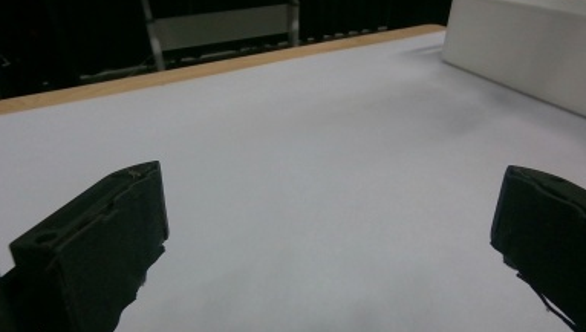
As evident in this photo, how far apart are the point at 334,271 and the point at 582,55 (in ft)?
1.123

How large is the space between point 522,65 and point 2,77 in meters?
1.511

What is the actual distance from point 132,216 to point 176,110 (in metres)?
0.296

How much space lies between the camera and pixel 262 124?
1.074ft

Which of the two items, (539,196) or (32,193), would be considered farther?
(32,193)

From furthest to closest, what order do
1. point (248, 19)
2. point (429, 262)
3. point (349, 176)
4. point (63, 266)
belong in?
point (248, 19) > point (349, 176) > point (429, 262) > point (63, 266)

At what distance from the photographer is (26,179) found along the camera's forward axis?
0.257 meters

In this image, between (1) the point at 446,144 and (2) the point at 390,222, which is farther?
(1) the point at 446,144

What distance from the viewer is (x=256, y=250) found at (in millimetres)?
208

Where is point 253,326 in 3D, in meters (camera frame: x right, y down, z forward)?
(-0.020, 0.082, 0.170)

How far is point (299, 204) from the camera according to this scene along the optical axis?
0.240 meters

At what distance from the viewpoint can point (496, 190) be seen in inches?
9.97

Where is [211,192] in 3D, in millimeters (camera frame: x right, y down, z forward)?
(-60, 19, 250)

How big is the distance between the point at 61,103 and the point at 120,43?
1754mm

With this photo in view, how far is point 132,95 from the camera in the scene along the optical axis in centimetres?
37.9

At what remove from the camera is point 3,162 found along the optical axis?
27.3 centimetres

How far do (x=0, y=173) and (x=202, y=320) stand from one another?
0.215 meters

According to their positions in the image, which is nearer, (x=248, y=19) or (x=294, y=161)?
(x=294, y=161)

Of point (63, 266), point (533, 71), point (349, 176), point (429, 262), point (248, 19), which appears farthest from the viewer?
point (248, 19)

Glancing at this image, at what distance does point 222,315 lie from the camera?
0.174m

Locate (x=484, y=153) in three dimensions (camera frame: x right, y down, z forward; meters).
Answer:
(0.171, -0.011, 0.293)

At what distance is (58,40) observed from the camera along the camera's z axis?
126.0cm

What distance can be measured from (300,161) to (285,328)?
14.2 centimetres
